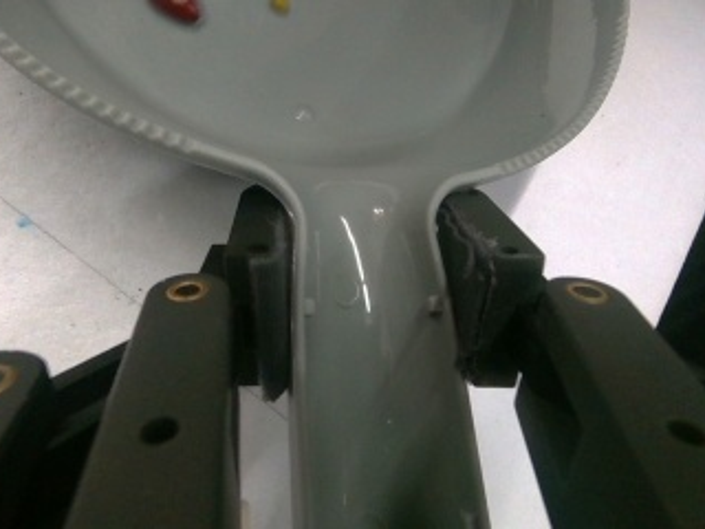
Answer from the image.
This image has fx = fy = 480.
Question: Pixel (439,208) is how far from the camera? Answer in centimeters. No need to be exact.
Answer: 9 centimeters

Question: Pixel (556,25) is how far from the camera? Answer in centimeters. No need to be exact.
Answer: 13 centimeters

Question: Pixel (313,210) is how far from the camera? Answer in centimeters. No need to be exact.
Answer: 9 centimeters

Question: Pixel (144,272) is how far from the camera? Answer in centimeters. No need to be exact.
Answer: 11 centimeters

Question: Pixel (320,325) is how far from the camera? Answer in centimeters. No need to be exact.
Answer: 9 centimeters

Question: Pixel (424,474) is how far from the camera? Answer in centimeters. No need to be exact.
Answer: 8 centimeters

